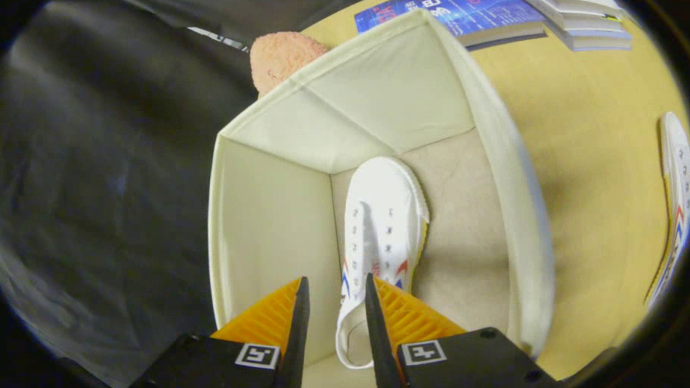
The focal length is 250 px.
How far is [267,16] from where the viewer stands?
484 mm

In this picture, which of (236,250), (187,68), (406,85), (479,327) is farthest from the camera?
(187,68)

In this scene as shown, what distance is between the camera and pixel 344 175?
284 mm

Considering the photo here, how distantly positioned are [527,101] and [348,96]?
0.20 metres

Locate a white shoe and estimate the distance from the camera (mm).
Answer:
(382, 223), 225 mm

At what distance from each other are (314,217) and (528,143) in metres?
0.24

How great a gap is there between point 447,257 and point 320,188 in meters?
0.16

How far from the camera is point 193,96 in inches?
19.37

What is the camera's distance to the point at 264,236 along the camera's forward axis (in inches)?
7.60

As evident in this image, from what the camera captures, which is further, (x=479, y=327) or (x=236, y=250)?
(x=479, y=327)

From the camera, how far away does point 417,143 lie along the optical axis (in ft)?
0.78

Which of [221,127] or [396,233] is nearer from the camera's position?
[396,233]

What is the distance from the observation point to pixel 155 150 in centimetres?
42.2

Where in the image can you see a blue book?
(454, 7)

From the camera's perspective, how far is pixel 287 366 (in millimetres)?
64

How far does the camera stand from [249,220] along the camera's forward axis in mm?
184

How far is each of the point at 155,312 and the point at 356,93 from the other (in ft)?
2.03

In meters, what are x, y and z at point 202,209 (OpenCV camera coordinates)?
(-0.333, 0.044, 0.516)

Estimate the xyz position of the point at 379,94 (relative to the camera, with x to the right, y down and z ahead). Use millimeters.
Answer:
(23, -77, 154)

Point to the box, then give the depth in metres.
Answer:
(273, 223), 0.204 metres
